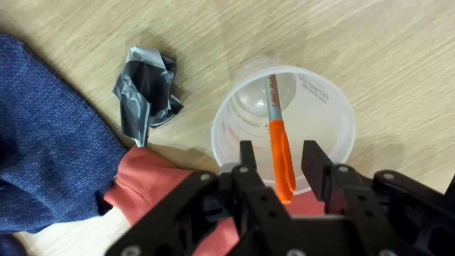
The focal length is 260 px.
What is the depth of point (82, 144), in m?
0.280
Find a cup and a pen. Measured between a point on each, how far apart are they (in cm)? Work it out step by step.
Cup: at (316, 117), depth ≈ 21.7 cm
Pen: at (278, 139), depth ≈ 20.0 cm
Gap in the image plane ≈ 3.9 cm
Depth gap = 21.7 - 20.0 = 1.7 cm
Distance = √(gap in the image plane² + depth gap²) = √(3.9² + 1.7²) = 4.3 cm
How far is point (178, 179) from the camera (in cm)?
28.8
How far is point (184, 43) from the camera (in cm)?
24.8
